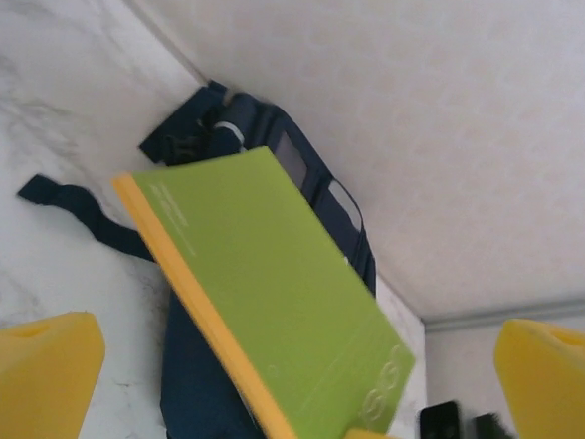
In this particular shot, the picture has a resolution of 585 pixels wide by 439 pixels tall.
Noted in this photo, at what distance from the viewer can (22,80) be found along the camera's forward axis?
1.045 ft

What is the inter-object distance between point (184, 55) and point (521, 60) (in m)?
0.410

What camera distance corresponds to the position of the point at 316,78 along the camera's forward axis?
526mm

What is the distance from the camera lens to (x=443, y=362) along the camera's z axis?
843 mm

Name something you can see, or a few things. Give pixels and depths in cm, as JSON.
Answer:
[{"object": "backpack", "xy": [202, 397], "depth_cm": 29.7}, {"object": "book", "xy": [277, 298], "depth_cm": 21.3}]

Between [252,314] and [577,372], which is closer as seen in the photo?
[577,372]

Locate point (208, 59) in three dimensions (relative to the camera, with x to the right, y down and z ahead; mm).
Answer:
(-113, -215, 520)

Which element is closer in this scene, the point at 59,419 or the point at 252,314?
the point at 59,419

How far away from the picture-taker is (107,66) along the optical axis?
1.277ft

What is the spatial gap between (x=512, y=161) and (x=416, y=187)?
14.1 cm

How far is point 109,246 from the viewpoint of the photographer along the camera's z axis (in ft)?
1.121

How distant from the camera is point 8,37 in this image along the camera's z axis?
0.319 m

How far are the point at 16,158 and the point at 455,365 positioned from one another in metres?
0.851

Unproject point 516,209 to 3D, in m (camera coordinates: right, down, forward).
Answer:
(0.360, -0.016, 0.621)

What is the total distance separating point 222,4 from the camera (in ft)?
1.550

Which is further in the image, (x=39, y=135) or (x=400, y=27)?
(x=400, y=27)

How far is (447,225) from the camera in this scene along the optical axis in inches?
26.73

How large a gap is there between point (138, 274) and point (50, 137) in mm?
138
